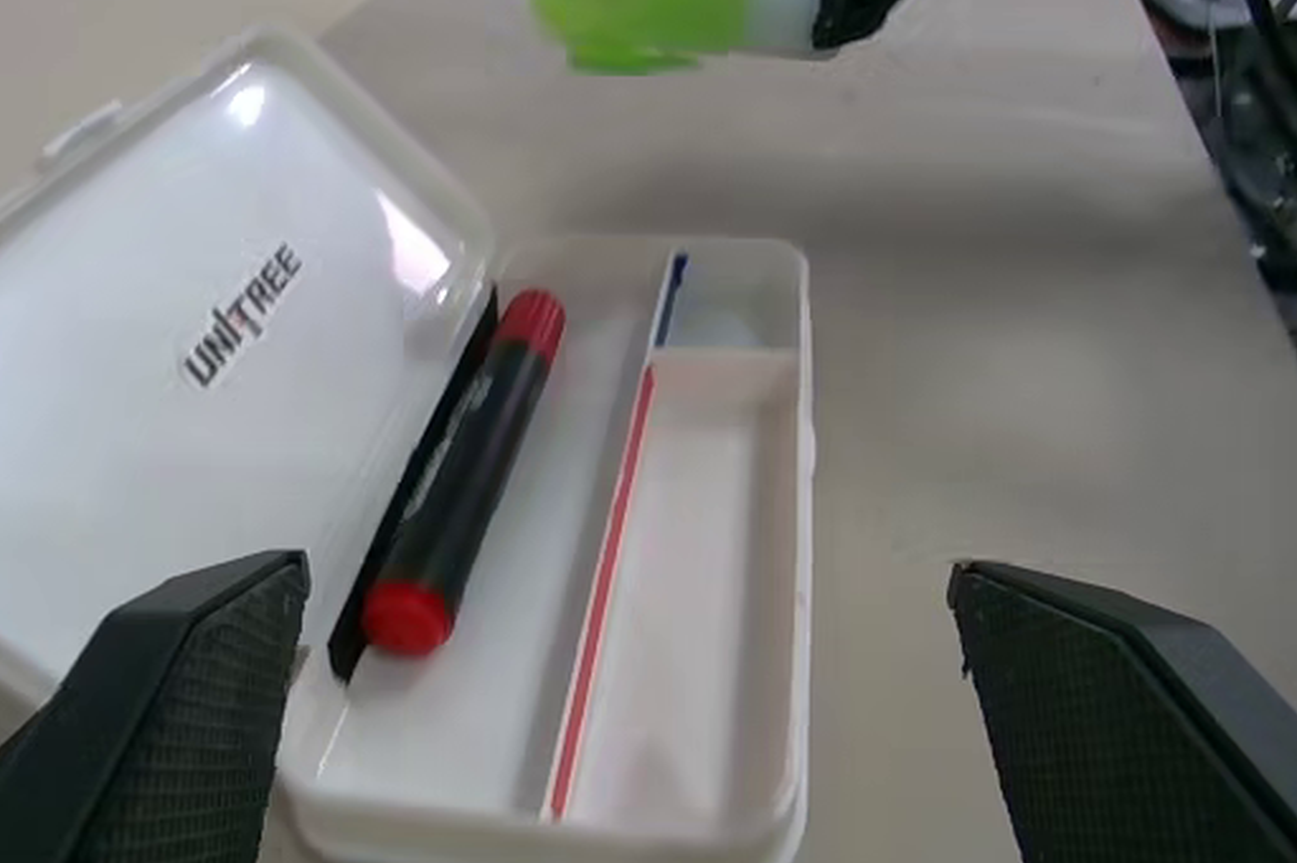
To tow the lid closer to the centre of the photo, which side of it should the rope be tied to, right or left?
Right
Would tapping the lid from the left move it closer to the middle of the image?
Yes
